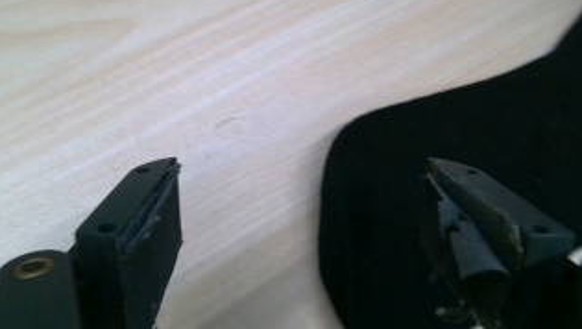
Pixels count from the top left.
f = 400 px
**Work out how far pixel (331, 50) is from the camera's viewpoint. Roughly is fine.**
7 in

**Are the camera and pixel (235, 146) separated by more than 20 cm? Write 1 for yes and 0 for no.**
0

